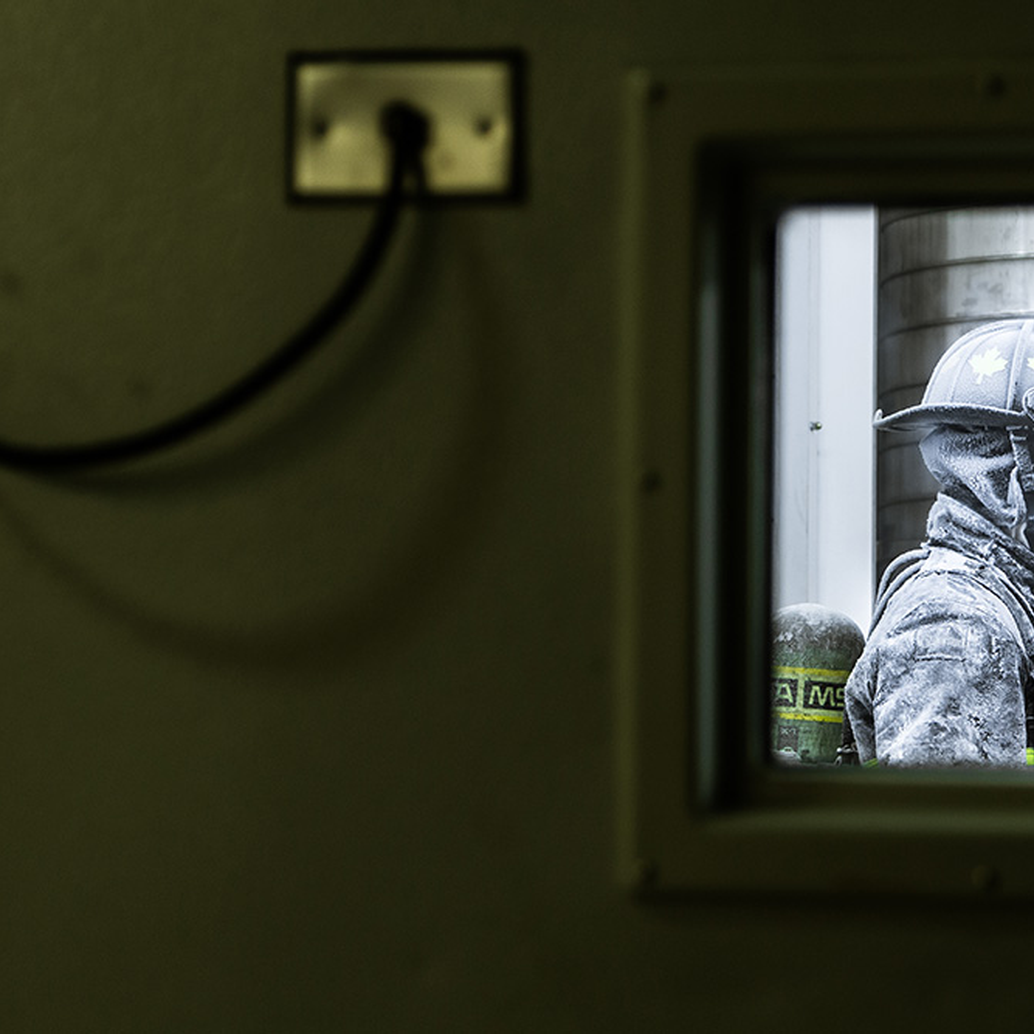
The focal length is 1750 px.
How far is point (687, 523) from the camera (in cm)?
85.8
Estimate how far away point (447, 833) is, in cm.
86.6
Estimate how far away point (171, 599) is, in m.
0.87
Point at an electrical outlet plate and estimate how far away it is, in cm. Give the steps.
Position in the image: (422, 82)
Edges: (289, 126), (521, 120)
Span in pixels = sqrt((521 - 289)^2 + (126 - 120)^2) = 232 px
True span: about 11.5 cm
Depth = focal length * true span / span in pixels = 1750 * 11.5 / 232 = 86.7 cm
